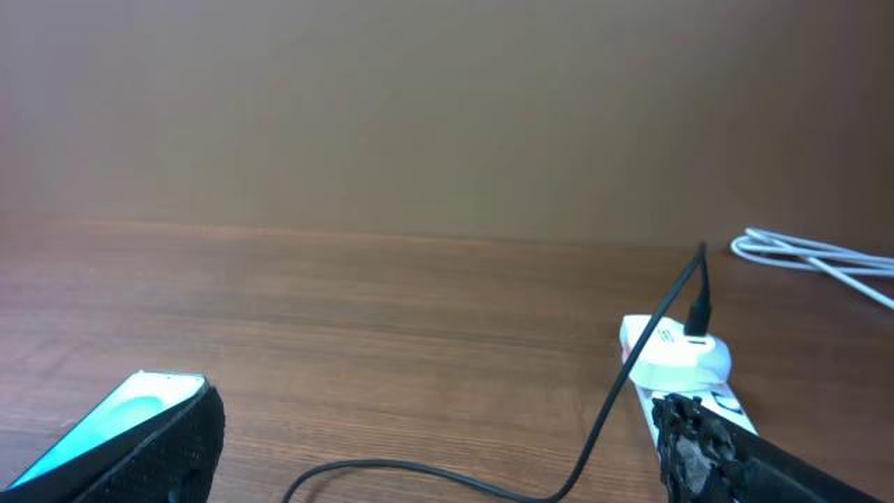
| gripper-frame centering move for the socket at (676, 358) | 168 millimeters right, then 135 millimeters down |
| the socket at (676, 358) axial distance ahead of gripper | 194 millimeters |
